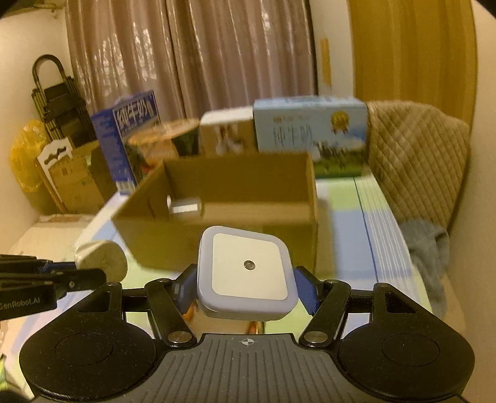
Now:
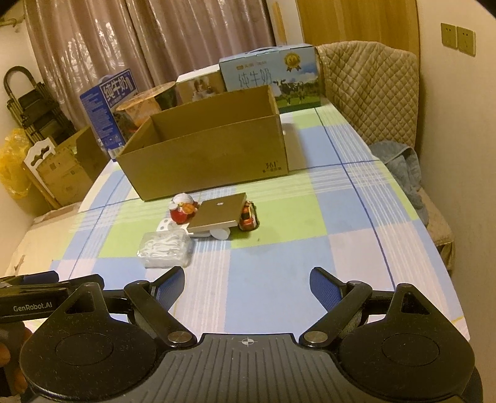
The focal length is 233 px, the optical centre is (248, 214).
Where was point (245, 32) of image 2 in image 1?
[287, 65]
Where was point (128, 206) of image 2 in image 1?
hidden
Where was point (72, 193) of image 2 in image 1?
[80, 203]
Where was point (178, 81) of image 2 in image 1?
[202, 122]
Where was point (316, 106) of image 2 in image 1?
[355, 175]
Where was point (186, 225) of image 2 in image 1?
hidden
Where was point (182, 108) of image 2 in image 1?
[200, 161]
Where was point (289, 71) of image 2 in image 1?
[333, 133]
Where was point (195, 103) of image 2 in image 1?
[217, 160]
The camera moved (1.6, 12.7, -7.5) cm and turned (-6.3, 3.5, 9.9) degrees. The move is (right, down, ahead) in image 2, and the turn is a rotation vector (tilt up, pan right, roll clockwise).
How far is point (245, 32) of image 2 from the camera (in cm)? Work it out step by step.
Same point in image 1: (287, 65)
Lens distortion: too large to triangulate
Estimated depth ~ 117.3 cm
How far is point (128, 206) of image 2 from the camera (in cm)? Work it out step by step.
Same point in image 1: hidden, so can't triangulate
Estimated depth ~ 50.0 cm
